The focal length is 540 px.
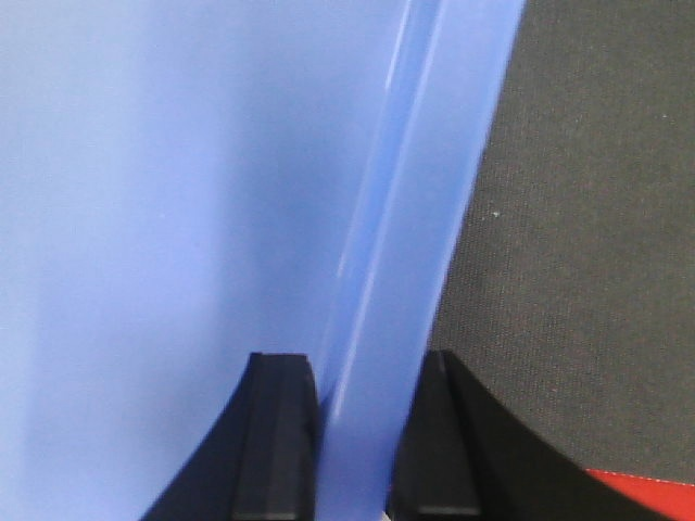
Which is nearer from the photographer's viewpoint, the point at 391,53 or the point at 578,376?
the point at 391,53

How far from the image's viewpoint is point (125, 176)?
0.16 m

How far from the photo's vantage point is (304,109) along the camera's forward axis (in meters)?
0.16

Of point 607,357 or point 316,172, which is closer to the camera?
point 316,172

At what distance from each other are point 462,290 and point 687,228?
15.4 centimetres

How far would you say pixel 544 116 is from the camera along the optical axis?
0.970 feet

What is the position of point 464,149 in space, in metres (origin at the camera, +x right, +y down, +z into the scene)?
(0.021, -0.016, 0.095)

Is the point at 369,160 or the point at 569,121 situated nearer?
the point at 369,160

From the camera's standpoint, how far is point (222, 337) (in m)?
0.17

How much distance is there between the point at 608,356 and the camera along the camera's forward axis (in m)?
0.31

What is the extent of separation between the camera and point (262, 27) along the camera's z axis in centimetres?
15.7

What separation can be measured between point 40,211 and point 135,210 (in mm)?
27

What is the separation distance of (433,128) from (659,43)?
283mm

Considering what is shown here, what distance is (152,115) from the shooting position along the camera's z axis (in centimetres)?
15.8

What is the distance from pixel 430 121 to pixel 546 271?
23.8 cm

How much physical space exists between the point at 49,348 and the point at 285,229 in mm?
80

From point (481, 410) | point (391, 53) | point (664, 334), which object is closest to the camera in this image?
point (481, 410)

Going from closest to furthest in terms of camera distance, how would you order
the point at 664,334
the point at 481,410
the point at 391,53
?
the point at 481,410 → the point at 391,53 → the point at 664,334

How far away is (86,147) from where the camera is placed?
0.16 metres

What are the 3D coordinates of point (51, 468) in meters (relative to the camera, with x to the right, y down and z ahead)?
(-0.092, 0.070, 0.169)

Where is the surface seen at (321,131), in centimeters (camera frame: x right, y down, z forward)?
(-0.7, -3.4, 16.2)

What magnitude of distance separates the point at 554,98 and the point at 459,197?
0.23 m

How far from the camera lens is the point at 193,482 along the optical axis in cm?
7.2
